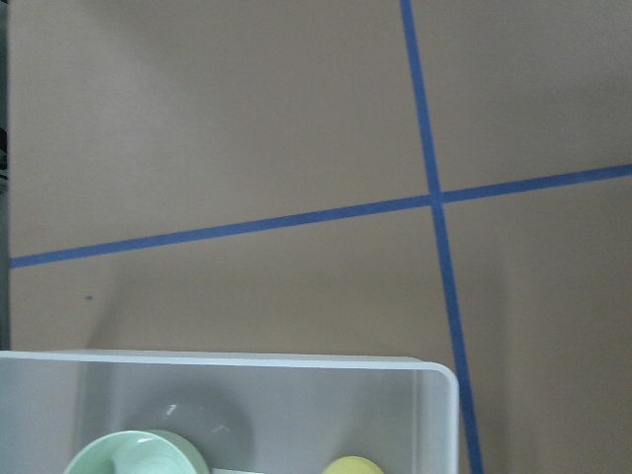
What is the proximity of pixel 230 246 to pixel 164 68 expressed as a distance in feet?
0.610

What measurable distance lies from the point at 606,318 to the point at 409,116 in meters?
0.231

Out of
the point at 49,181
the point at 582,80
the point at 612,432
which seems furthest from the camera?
the point at 49,181

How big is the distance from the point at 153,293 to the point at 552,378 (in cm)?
34.2

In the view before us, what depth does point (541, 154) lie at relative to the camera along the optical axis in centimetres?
38.7

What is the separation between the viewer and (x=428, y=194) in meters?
0.394

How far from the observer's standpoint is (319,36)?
0.425m

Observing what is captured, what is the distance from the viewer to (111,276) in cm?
41.9

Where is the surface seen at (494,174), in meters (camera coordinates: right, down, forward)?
(0.151, -0.055, 0.389)

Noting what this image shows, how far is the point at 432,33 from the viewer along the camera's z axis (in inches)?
16.23

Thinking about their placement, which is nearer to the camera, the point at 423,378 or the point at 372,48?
the point at 423,378

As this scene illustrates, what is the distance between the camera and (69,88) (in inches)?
17.72

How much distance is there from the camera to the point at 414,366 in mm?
284

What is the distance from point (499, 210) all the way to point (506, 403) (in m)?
0.156

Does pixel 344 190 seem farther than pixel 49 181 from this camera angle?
No

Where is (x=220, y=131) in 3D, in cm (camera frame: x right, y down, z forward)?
(-8.8, -10.0, 42.4)

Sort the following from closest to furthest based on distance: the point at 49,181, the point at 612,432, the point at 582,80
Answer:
1. the point at 612,432
2. the point at 582,80
3. the point at 49,181

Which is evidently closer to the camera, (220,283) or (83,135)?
(220,283)

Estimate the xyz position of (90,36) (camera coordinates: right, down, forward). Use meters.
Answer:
(-0.225, -0.202, 0.455)

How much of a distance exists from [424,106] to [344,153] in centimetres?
8.1

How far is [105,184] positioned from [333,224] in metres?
0.219

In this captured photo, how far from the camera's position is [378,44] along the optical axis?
417 millimetres

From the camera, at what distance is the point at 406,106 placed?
1.332 feet
